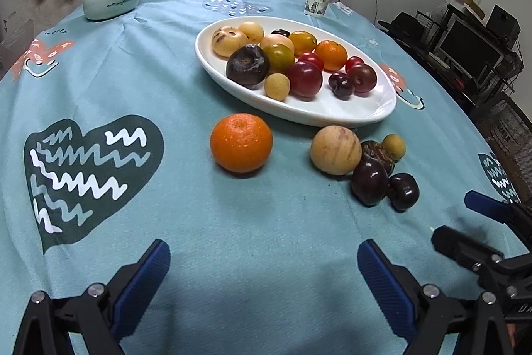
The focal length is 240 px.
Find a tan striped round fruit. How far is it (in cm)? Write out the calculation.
Pixel: (336, 156)
Endpoints: (328, 174), (344, 127)
Size in pixels = sqrt((344 - 328)^2 + (174 - 127)^2) = 50 px
True size ≈ 3.9 cm
Depth = focal length * true size / size in pixels = 240 * 3.9 / 50 = 18.7 cm
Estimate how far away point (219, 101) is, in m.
0.22
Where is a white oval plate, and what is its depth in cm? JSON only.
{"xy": [340, 109], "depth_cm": 24.9}
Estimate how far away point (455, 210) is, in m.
0.20
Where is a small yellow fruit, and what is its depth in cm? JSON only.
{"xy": [394, 147], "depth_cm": 21.4}
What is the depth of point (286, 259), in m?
0.14
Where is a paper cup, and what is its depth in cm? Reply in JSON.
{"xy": [317, 0], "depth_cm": 47.4}
